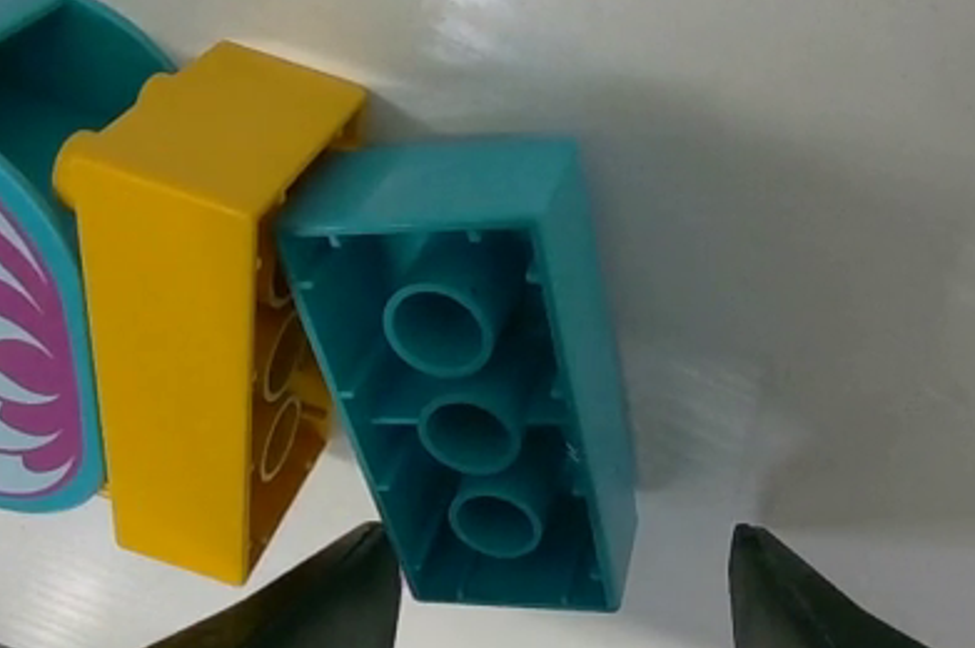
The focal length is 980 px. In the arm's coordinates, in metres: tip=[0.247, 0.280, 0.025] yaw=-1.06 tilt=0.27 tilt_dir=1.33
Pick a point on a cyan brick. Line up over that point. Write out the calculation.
Cyan brick: pixel (480, 395)
Spot straight below the gripper: (559, 549)
Gap right in the image: about -0.005 m
Gap up in the image: about 0.040 m
Image right, in the arm's axes = (cos(yaw), sin(yaw)) = (cos(-1.06), sin(-1.06)) = (0.489, -0.872)
Image up, in the arm's axes = (-sin(yaw), cos(yaw)) = (0.872, 0.489)
Move = gap right * image right + gap up * image up = -0.005 * (0.489, -0.872) + 0.040 * (0.872, 0.489) = (0.032, 0.024) m
Target = tip + move = (0.247, 0.280) + (0.032, 0.024) = (0.279, 0.304) m
Length of the move = sqrt(0.032^2 + 0.024^2) = 0.040 m
Lined up before the move (within 0.02 m)? 0.040 >= 0.02, so no
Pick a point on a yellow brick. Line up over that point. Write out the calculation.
Yellow brick: pixel (190, 310)
Spot straight below the gripper: (559, 549)
Gap right in the image: about -0.034 m
Gap up in the image: about 0.052 m
Image right, in the arm's axes = (cos(yaw), sin(yaw)) = (cos(-1.06), sin(-1.06)) = (0.489, -0.872)
Image up, in the arm's axes = (-sin(yaw), cos(yaw)) = (0.872, 0.489)
Move = gap right * image right + gap up * image up = -0.034 * (0.489, -0.872) + 0.052 * (0.872, 0.489) = (0.029, 0.055) m
Target = tip + move = (0.247, 0.280) + (0.029, 0.055) = (0.276, 0.335) m
Length of the move = sqrt(0.029^2 + 0.055^2) = 0.062 m
Lined up before the move (within 0.02 m)? 0.062 >= 0.02, so no
